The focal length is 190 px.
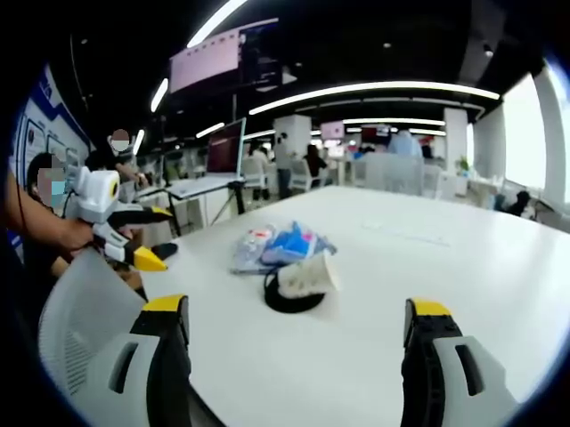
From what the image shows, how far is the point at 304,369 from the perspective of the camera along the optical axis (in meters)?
0.167

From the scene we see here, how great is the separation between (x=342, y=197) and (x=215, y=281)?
2.505ft

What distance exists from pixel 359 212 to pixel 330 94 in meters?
5.350

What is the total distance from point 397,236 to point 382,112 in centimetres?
610.6

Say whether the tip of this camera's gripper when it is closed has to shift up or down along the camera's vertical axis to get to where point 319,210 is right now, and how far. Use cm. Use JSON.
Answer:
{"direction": "up", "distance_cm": 7.8}

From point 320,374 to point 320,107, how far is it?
21.571 ft

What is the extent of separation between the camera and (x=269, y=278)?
34.8cm

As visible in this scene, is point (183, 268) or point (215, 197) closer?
point (183, 268)

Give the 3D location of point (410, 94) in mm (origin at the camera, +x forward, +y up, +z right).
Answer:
(3477, 3198, 3064)

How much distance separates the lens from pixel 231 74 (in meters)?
0.578

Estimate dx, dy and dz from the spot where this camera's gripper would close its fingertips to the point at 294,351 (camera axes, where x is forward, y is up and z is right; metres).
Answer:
(0.066, -0.117, -0.010)

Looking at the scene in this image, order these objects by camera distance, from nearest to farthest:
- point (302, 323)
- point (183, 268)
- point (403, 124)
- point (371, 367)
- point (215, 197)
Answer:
point (371, 367) < point (302, 323) < point (183, 268) < point (215, 197) < point (403, 124)

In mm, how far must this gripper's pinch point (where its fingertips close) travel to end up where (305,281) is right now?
133

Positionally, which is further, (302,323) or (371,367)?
(302,323)

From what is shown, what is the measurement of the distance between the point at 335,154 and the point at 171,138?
175.91 inches

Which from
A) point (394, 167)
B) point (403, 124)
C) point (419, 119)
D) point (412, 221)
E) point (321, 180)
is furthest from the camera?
point (403, 124)

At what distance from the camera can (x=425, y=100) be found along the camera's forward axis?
3.396 metres

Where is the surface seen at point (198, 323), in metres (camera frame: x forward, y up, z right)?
(0.233, -0.168, -0.149)

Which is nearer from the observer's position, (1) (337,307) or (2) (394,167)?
(1) (337,307)

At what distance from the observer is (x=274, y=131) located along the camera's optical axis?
544.8 centimetres

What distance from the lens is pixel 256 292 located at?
1.022ft

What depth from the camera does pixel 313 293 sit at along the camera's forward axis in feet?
0.861

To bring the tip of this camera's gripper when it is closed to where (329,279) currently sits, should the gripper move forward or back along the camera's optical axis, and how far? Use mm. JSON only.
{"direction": "forward", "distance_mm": 114}

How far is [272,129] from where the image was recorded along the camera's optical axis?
5.591m

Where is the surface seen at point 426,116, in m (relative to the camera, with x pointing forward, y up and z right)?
(4.155, 3.110, 4.113)

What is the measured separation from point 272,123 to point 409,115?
442.7 centimetres

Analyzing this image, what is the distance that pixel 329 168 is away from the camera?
3.304 m
